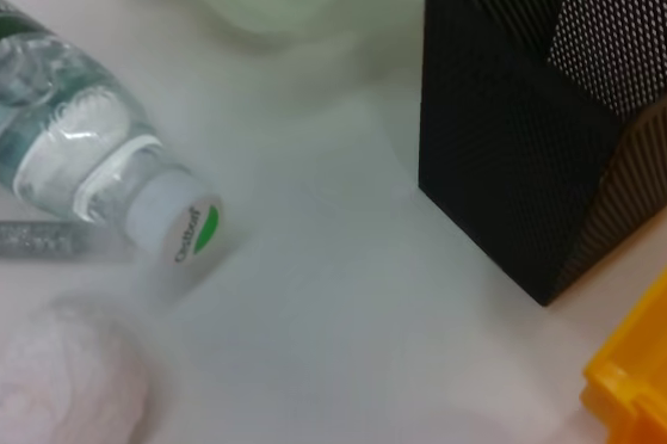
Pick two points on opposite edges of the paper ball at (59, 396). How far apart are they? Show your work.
Physical size ≈ 4.8 cm
Edges: (0, 357), (127, 442)
Apparent size = √((127 − 0)² + (442 − 357)²) = 153 px
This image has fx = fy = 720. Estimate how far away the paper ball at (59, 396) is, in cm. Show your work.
Depth = focal length × physical size / apparent size = 720 × 4.8 / 153 = 22.6 cm
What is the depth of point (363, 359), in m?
0.260
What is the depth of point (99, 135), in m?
0.257
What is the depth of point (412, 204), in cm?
29.0
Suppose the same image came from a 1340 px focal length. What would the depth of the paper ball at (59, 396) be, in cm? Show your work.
Depth = focal length × physical size / apparent size = 1340 × 4.8 / 153 = 42.0 cm
